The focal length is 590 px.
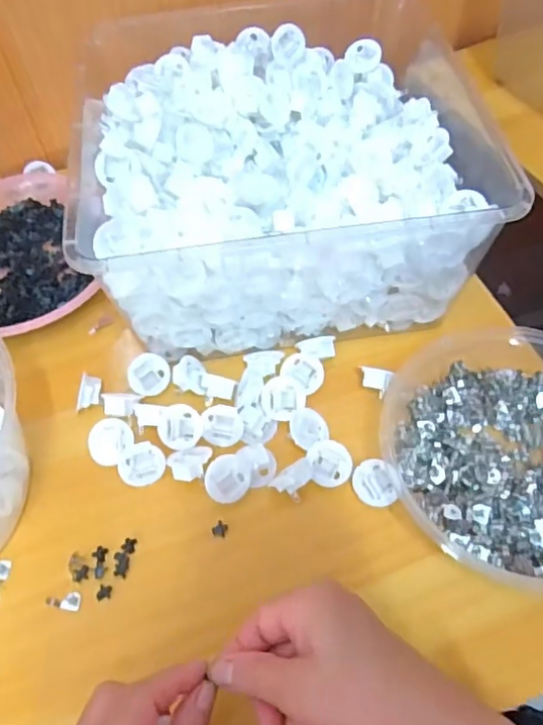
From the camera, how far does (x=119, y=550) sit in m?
0.404

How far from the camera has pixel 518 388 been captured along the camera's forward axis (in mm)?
452

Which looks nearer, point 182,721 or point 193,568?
point 182,721

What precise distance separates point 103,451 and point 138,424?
0.034 metres

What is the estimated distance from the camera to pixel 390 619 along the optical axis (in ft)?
1.225

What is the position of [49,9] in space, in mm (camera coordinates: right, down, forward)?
(-200, -318, 535)

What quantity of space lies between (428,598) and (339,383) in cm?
16.9

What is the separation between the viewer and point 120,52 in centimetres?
52.4

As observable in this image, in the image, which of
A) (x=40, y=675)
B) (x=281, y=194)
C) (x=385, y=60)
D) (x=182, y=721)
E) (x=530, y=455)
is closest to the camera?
(x=182, y=721)

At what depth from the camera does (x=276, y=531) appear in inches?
16.02

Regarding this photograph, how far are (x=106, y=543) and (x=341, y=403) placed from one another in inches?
7.85

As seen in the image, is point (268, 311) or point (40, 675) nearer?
point (40, 675)

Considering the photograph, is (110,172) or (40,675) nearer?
(40,675)

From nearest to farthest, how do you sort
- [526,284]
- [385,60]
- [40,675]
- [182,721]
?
[182,721], [40,675], [385,60], [526,284]

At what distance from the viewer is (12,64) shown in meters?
0.556

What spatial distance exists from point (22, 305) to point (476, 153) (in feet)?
1.282

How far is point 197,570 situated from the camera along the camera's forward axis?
39.6cm

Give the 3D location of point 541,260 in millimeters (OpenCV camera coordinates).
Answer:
(493, -187, 1092)

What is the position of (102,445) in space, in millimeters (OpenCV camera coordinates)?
(-122, 60, 429)

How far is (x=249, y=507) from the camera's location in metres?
0.416

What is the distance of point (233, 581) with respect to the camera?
391mm

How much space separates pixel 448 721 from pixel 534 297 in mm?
997

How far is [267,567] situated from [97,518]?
0.410 ft
